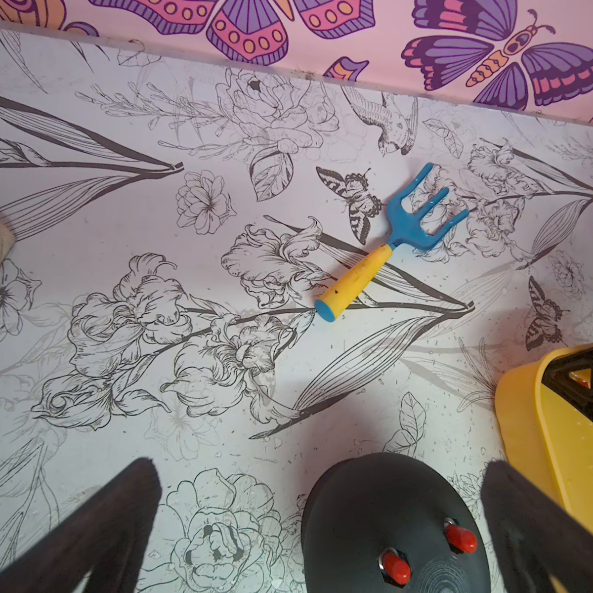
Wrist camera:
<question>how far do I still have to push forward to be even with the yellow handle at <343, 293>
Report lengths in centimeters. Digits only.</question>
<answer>21.6</answer>
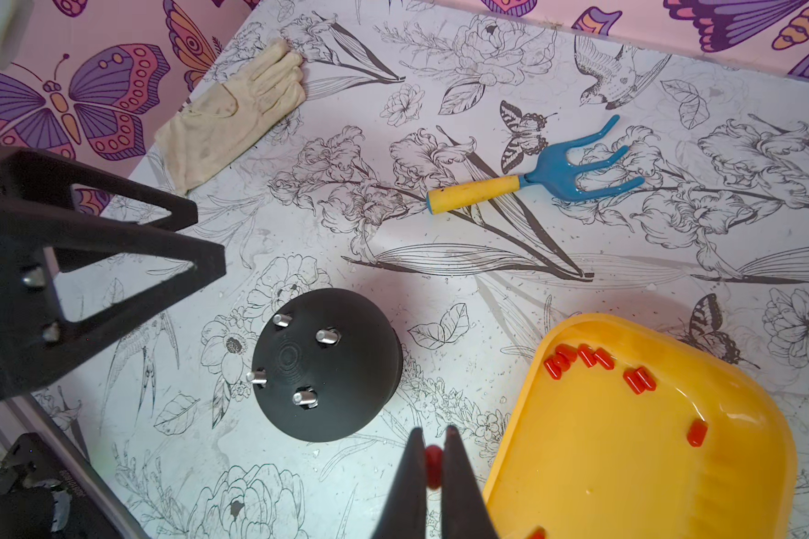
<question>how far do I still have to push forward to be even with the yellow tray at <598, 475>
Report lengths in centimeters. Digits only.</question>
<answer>10.1</answer>
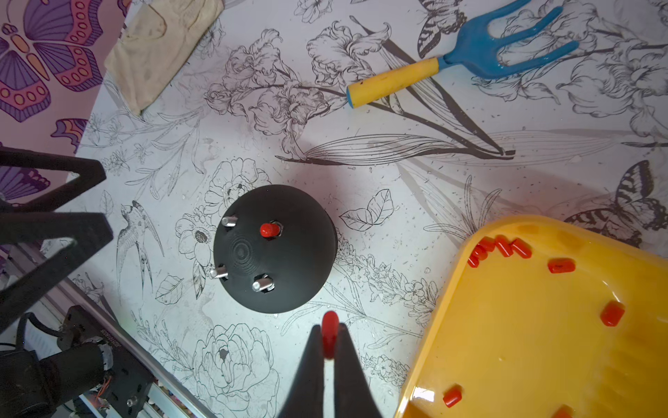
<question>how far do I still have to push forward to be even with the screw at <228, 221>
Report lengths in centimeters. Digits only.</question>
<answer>10.3</answer>
